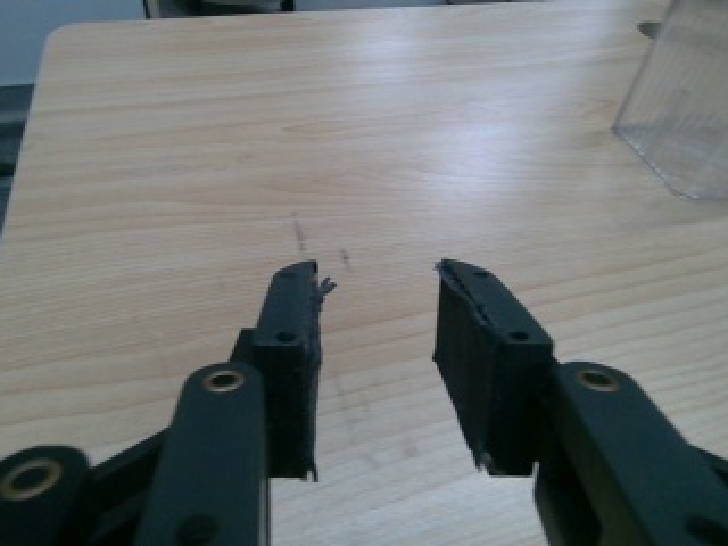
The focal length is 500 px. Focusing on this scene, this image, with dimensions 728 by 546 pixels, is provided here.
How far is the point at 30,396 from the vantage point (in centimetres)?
18.7

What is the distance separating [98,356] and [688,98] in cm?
34.4

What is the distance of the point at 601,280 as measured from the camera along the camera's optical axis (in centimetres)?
26.3

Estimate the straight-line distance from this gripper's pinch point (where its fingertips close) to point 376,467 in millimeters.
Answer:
97

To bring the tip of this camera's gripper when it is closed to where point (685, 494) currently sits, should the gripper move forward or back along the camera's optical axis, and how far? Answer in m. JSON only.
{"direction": "back", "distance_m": 0.061}

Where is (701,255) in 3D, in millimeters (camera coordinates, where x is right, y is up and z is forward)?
(186, 9, 285)

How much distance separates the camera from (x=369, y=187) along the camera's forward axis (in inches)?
11.56

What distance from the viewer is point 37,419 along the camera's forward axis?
0.596 feet

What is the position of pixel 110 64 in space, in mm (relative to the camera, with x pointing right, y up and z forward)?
(-192, 157, 358)

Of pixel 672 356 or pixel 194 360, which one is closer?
pixel 194 360

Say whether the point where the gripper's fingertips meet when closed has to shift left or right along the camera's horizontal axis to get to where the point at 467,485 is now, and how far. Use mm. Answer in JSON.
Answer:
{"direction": "right", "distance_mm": 37}

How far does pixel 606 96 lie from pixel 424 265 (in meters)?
0.245

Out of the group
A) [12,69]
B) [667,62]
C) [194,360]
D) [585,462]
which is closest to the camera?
[585,462]

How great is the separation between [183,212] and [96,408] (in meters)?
0.116

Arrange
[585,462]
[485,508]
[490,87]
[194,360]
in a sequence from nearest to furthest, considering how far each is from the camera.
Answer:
[585,462], [485,508], [194,360], [490,87]

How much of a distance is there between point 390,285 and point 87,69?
288 mm

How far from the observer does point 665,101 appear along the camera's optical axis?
0.314 metres

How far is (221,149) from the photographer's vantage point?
0.303 meters

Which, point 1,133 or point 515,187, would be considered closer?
point 515,187

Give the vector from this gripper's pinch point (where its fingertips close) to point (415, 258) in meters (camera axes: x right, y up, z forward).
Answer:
(0.025, 0.015, 0.146)

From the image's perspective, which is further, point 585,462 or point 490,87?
point 490,87

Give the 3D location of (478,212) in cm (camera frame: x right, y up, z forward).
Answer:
(6.5, 3.5, 28.9)

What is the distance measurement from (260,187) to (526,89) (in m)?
0.231

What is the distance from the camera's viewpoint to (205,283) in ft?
0.769

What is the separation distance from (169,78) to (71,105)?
7.1 centimetres

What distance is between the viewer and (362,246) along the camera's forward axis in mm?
261

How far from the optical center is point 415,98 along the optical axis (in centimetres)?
36.5
